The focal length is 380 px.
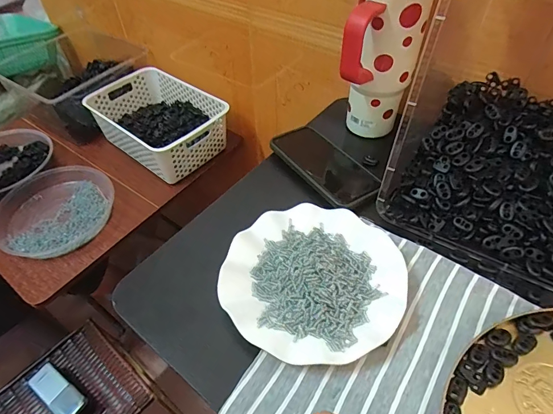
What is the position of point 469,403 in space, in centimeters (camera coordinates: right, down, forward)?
(16.2, 16.6, 32.7)

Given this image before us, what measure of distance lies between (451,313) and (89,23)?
4.136 ft

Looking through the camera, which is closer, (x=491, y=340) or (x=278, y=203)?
(x=491, y=340)

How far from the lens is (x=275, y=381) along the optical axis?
0.341m

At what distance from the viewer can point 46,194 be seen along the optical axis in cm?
81.8

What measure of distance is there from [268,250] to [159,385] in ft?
2.695

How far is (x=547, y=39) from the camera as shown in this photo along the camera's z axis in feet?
1.464

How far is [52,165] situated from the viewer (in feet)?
2.792

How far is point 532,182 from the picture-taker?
41.8cm

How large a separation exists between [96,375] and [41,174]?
451 millimetres

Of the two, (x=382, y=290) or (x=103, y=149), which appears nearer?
(x=382, y=290)

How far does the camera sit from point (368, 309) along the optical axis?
372mm

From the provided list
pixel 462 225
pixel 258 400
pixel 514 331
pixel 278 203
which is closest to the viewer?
pixel 258 400

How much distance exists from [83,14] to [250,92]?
670 mm

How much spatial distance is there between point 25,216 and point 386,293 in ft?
2.604

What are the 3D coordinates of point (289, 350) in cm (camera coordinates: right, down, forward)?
(1.1, 13.2, 34.5)

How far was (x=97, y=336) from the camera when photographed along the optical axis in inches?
31.58

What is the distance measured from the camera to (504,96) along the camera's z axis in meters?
0.454

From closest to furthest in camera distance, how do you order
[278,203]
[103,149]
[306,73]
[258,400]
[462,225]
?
[258,400] < [462,225] < [278,203] < [306,73] < [103,149]

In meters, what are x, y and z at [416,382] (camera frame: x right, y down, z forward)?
(0.124, 0.156, 0.341)

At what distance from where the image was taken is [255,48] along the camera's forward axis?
74.1 centimetres

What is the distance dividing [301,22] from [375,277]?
0.460m

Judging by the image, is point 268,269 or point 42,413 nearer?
point 268,269
